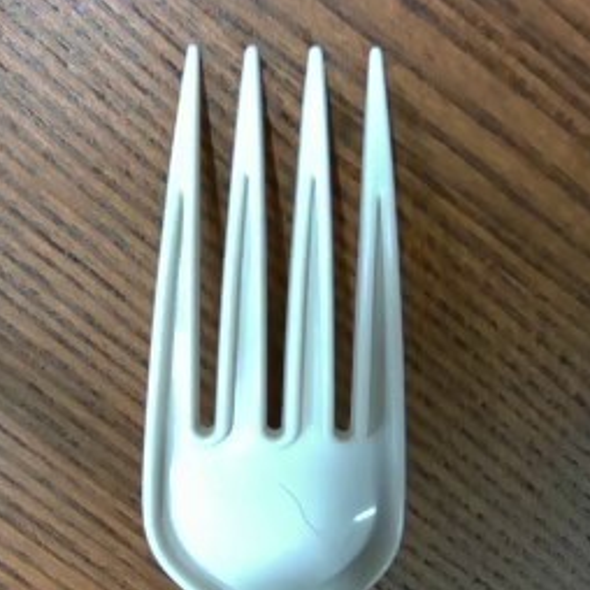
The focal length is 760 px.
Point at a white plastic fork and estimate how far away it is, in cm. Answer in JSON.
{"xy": [270, 502], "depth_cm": 8.9}
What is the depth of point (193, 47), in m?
0.076
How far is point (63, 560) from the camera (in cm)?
9.7
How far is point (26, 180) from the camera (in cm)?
8.2
